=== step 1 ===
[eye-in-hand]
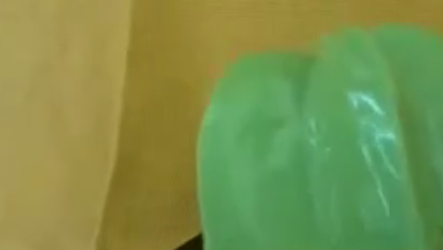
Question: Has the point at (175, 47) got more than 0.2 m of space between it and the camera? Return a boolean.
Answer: False

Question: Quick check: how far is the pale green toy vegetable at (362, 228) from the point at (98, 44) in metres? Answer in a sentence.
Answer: The real-world distance between the pale green toy vegetable at (362, 228) and the point at (98, 44) is approximately 0.077 m.

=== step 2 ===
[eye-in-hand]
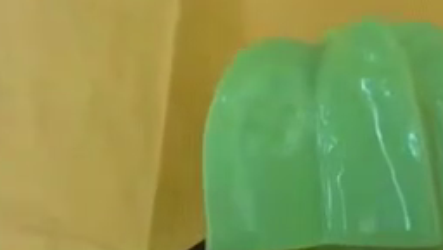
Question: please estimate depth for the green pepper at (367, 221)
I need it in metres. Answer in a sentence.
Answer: The depth at the green pepper at (367, 221) is 0.076 m.

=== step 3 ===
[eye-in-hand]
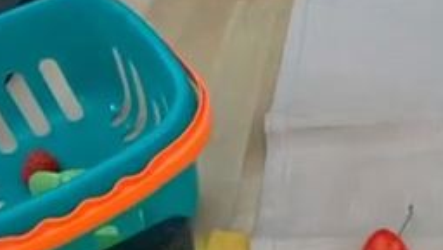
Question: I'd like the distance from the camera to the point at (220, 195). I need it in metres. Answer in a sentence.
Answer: The range from the camera to the point at (220, 195) is 0.370 m.

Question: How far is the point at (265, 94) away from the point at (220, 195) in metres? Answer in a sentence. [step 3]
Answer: The 3D distance between the point at (265, 94) and the point at (220, 195) comes to 0.107 m.

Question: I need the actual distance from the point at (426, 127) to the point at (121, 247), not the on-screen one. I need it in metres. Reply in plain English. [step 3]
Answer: Straight-line distance, the point at (426, 127) to the point at (121, 247): 0.317 m.

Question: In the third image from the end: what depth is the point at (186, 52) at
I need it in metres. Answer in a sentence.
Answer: Measured from the camera, the point at (186, 52) is 0.120 m away.

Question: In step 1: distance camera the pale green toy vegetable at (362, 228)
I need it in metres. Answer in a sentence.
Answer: The distance from the camera to the pale green toy vegetable at (362, 228) comes out to 0.072 m.

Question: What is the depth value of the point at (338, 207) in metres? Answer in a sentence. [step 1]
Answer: Along the camera's viewing axis, the point at (338, 207) is 0.073 m out.

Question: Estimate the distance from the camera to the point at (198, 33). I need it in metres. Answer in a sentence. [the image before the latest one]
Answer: Looking through the camera, the point at (198, 33) is about 0.141 m away.

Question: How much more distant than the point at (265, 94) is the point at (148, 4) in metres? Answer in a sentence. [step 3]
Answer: Relative to the camera, the point at (148, 4) is deeper than the point at (265, 94) by 0.169 m.

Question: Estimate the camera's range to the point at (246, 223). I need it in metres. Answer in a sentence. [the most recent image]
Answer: The depth at the point at (246, 223) is 0.346 m.

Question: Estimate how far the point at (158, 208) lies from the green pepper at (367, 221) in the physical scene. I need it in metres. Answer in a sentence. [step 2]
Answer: The estimated distance from the point at (158, 208) to the green pepper at (367, 221) is 0.078 m.

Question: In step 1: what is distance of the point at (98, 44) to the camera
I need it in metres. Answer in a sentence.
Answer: The depth at the point at (98, 44) is 0.127 m.

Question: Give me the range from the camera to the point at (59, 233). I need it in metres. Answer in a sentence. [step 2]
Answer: The camera is separated from the point at (59, 233) by 0.154 m.

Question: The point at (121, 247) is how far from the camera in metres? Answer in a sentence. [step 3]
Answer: The distance between the lens and the point at (121, 247) is 0.093 m.

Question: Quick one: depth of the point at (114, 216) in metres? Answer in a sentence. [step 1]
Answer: The image puts the point at (114, 216) at a depth of 0.124 m.

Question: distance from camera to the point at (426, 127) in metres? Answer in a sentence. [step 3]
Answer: The distance between the lens and the point at (426, 127) is 0.368 m.

